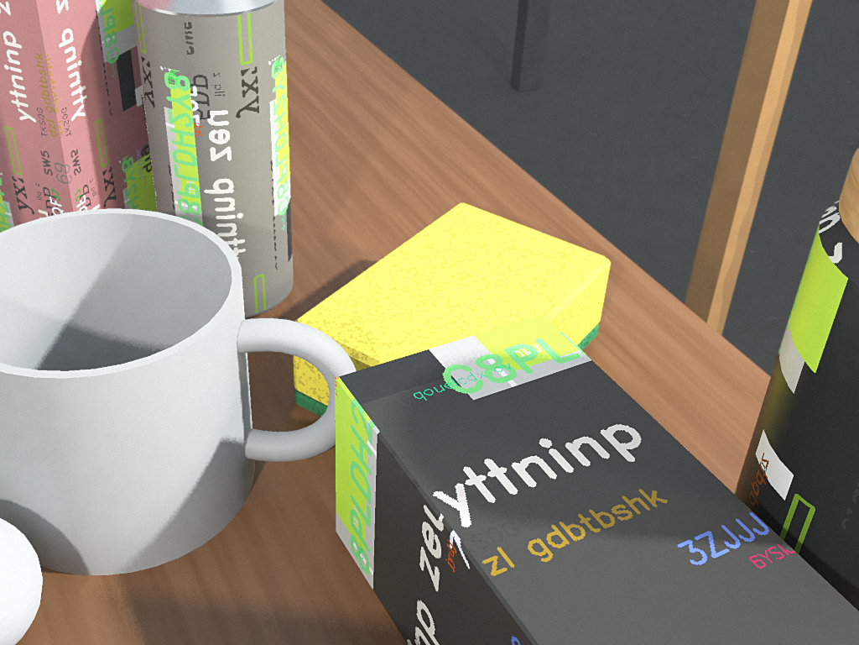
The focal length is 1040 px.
Measured from the camera, the mug at (x=146, y=421) is 0.289 m away.
From the viewpoint of this photo, the spot at (x=434, y=518) is 0.259 m away.
The camera sees the spot at (x=250, y=167) at a depth of 0.385 m.
The real-world distance between the mug at (x=146, y=421) and the spot at (x=578, y=123) is approximately 2.606 m.
Relative to the camera, the spot at (x=99, y=421) sits at a depth of 0.283 m.
